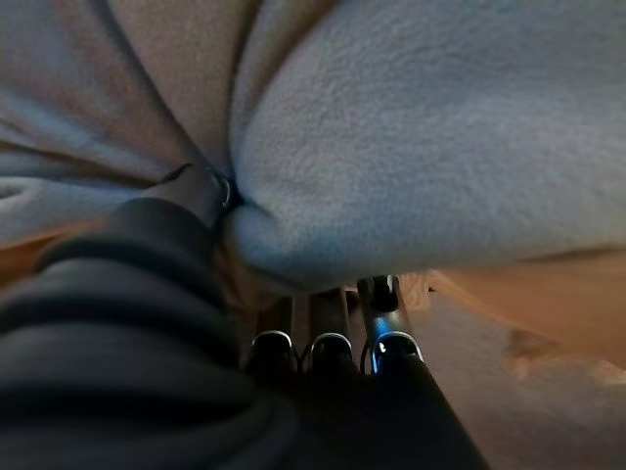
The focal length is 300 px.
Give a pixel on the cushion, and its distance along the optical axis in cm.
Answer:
(440, 128), 5.9 cm

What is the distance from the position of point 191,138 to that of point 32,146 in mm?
52

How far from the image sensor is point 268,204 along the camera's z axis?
0.272ft

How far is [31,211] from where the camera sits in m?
0.105

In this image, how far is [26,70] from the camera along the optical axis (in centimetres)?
9.4

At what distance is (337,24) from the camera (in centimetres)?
6.3

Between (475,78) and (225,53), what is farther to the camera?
(225,53)

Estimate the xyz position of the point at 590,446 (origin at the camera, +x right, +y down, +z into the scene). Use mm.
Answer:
(286, 218, 291)

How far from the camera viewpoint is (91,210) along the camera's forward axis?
0.338ft

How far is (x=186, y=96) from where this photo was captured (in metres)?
0.087

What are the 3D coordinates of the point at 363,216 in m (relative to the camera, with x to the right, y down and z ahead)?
(0.017, 0.000, 0.069)

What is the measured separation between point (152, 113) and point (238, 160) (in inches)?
1.24

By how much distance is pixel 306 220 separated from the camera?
0.076 m

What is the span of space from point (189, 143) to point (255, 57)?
3.6 cm

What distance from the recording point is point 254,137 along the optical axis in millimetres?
81

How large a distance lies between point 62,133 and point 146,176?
1.10 inches

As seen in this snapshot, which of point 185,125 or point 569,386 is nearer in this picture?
point 185,125

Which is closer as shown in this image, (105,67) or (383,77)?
(383,77)
